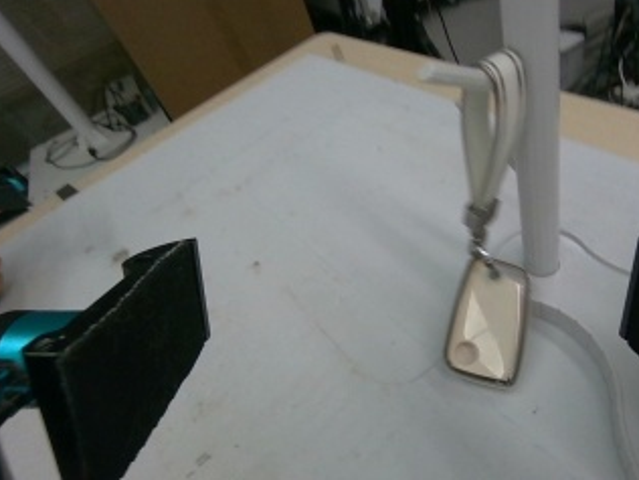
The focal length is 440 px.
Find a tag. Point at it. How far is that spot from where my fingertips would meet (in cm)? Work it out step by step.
Where the fingertips would meet: pixel (400, 262), depth ≈ 11.2 cm
Tag: pixel (490, 318), depth ≈ 24.5 cm
Forward = object depth − fingertip depth = 24.5 − 11.2 = 13.3 cm
Right of the fingertips ≈ 6.1 cm
Down from the fingertips ≈ 3.9 cm
Straight-line distance = √(forward² + right² + down²) = √(13.3² + 6.1² + 3.9²) = 15.1 cm
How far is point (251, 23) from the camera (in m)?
1.798
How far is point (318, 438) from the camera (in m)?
0.241
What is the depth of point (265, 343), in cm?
29.5
